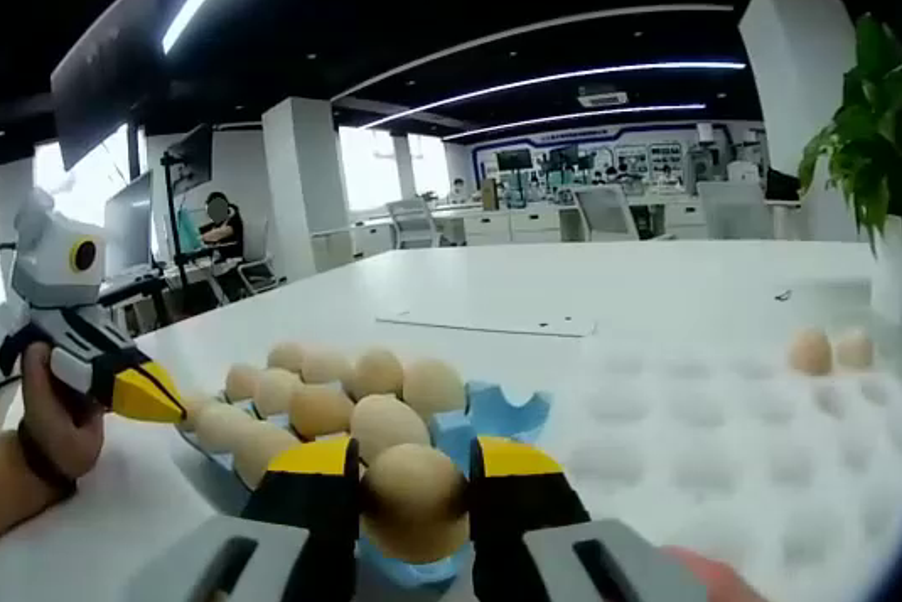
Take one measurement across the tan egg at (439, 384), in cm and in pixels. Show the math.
Real size ~ 3.7 cm
Edge pixels: (404, 394), (461, 379)
Size in the image = sqrt((461 - 404)**2 + (394 - 379)**2) = 59 px
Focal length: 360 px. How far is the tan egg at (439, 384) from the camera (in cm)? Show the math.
Depth = focal length * real size / size in the image = 360 * 3.7 / 59 = 22.6 cm
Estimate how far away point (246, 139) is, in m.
4.481
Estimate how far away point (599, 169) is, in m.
5.081
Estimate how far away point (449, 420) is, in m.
0.185
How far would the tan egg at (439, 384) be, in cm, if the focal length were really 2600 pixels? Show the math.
Depth = focal length * real size / size in the image = 2600 * 3.7 / 59 = 163.1 cm
